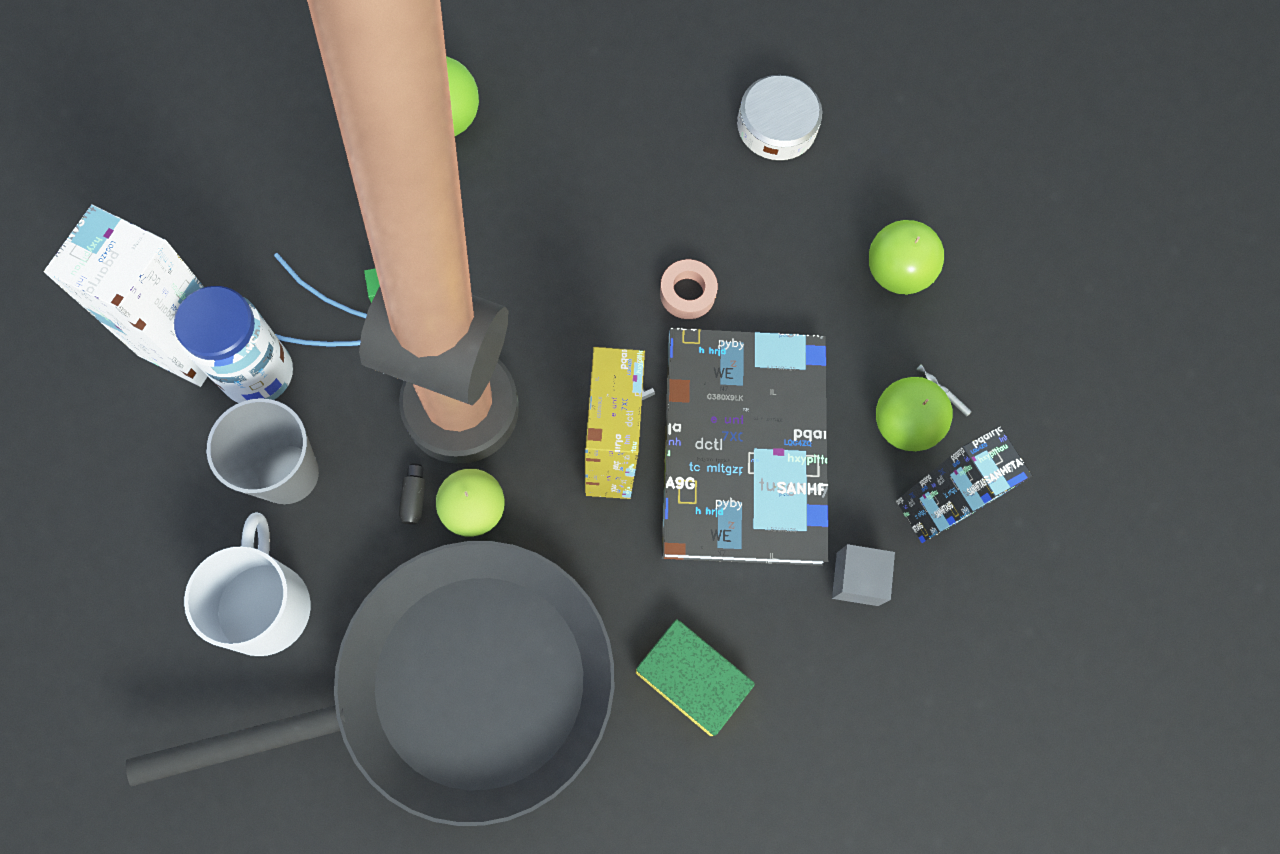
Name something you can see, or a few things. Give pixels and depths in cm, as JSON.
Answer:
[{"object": "box", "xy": [128, 286], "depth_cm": 87.7}, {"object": "jar", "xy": [232, 344], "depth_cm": 92.9}]

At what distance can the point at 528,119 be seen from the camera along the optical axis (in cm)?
115.8

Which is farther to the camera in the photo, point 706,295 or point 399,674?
point 706,295

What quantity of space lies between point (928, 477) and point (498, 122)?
0.573 m

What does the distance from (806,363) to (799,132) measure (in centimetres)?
24.7

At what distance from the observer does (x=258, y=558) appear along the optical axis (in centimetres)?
97.2

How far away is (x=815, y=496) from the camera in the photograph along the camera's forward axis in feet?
3.384

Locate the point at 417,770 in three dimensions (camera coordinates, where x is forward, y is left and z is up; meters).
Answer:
(0.965, 0.195, -0.300)

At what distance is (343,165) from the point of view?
113.3cm

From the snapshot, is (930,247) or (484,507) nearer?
(484,507)

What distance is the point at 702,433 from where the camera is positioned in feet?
3.425

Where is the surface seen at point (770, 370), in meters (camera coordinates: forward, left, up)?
(1.065, -0.126, 0.055)

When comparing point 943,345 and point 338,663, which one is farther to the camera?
point 943,345

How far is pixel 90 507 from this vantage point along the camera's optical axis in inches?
40.19

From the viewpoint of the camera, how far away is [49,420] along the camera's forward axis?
1.042 meters

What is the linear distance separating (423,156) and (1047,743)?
76.0 centimetres

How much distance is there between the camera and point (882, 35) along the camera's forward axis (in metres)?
1.208

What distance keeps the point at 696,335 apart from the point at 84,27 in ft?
2.389
